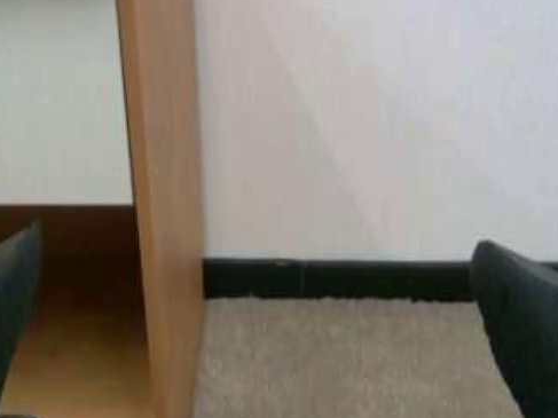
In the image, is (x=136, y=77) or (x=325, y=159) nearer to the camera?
(x=136, y=77)

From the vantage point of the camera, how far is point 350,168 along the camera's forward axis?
0.798 m

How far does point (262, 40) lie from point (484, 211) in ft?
1.180

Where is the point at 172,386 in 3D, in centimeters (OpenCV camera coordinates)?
(-10.6, 13.2, 53.8)

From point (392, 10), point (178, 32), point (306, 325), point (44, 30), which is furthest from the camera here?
point (306, 325)

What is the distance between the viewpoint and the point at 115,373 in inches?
24.48

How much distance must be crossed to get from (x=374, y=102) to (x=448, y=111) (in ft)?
0.318

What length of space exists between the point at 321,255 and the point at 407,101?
8.18 inches

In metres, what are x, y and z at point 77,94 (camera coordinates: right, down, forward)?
(-0.150, -0.064, 0.405)

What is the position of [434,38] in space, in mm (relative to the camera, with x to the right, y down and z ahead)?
(190, -157, 732)

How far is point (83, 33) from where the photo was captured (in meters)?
0.389

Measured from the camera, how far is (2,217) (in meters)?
0.794

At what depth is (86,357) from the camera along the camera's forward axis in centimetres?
64.1

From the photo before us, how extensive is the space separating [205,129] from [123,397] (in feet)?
1.002

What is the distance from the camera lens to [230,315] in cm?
83.6

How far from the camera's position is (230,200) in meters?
0.815

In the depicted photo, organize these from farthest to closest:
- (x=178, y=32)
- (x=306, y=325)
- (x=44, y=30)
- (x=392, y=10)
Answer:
(x=306, y=325), (x=392, y=10), (x=178, y=32), (x=44, y=30)

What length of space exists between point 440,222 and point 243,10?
1.174 ft

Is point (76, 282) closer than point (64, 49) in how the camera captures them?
No

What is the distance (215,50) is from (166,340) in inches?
13.03

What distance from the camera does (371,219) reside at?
82.7cm

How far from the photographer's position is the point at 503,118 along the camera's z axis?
0.771 m

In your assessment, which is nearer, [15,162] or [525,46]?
[15,162]
